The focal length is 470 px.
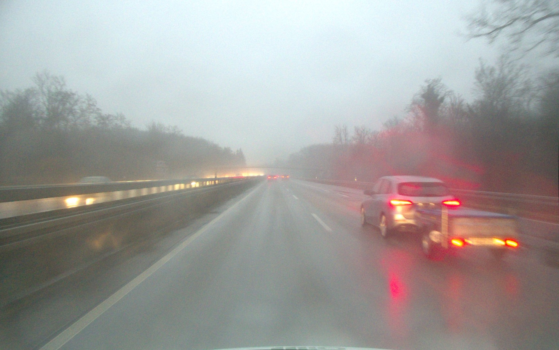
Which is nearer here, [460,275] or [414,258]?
[460,275]

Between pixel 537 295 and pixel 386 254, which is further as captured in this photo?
pixel 386 254

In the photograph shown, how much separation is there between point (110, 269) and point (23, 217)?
5.67ft

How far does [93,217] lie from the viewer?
9538 mm

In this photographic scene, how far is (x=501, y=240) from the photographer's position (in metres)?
7.09

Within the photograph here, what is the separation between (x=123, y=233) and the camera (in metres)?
9.97

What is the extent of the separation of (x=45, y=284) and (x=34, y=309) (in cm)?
71

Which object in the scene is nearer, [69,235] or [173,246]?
[69,235]

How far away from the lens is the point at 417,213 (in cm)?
1007

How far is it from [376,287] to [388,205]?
3876 millimetres

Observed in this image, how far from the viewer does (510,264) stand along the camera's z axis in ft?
23.1

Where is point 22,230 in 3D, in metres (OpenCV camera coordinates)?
(-3.79, 0.80, 6.81)

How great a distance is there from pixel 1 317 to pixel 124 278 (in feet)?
6.94

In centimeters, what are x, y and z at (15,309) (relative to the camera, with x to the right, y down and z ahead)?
(-300, 146, 525)

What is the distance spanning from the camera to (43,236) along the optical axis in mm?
7095

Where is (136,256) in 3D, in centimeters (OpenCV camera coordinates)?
(-288, 156, 919)

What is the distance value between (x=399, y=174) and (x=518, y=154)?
328 centimetres

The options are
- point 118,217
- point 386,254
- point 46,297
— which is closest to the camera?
point 46,297

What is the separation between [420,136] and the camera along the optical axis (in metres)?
10.2

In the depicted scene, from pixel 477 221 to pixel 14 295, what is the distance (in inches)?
252

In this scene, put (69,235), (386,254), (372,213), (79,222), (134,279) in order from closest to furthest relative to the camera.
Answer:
(134,279) → (69,235) → (79,222) → (386,254) → (372,213)

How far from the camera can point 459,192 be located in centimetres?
1008

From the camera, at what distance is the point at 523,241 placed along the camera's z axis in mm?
7075
